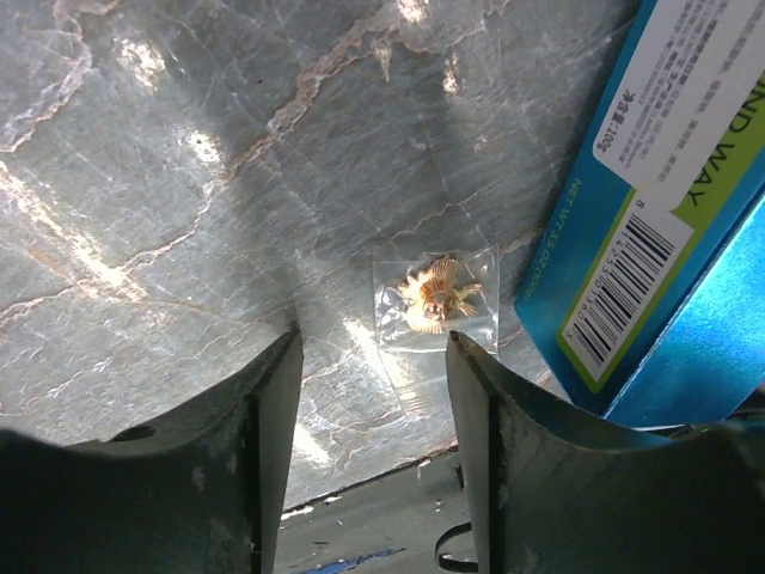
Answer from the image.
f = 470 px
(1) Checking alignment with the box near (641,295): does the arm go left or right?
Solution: Right.
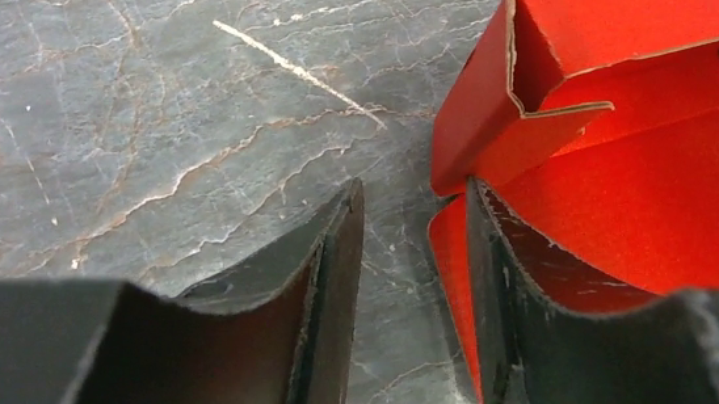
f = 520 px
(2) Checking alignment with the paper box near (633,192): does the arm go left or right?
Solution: Right.
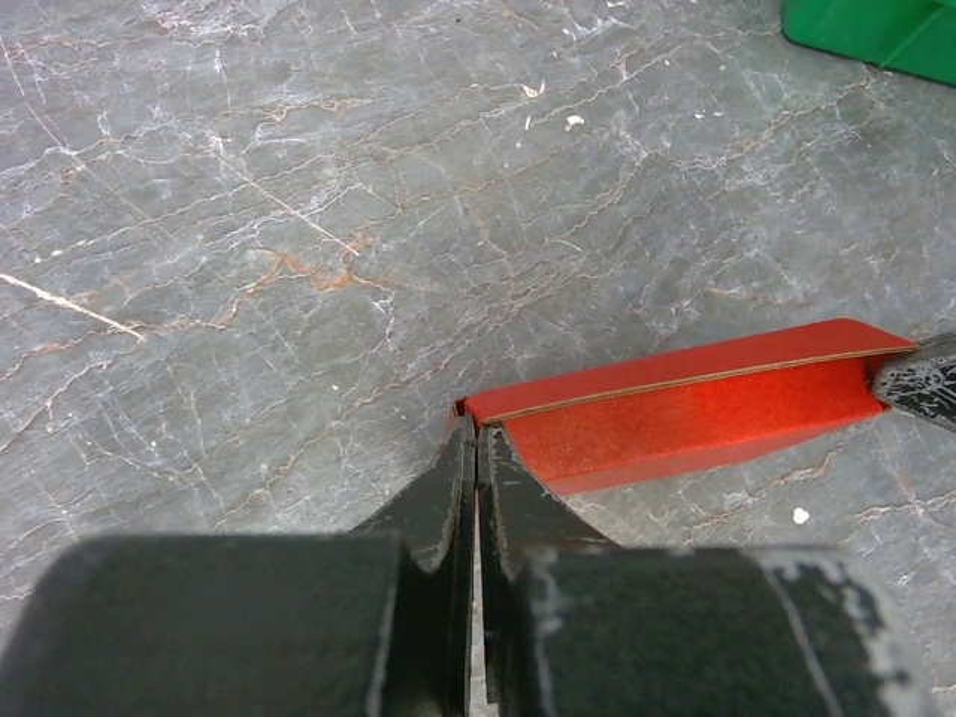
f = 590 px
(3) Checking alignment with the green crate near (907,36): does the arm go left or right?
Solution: Right.
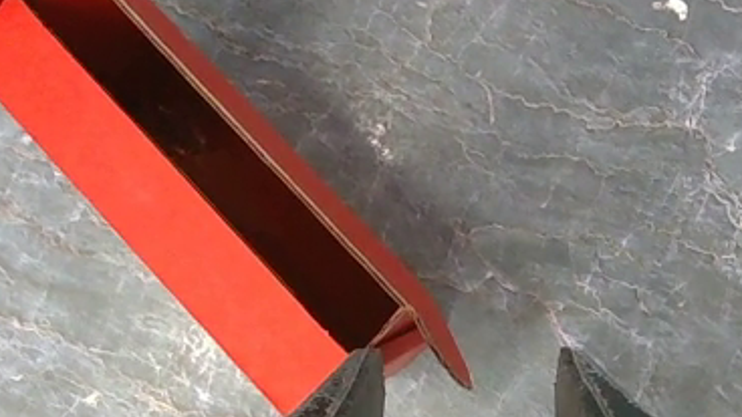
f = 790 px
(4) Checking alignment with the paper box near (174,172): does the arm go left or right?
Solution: Left.
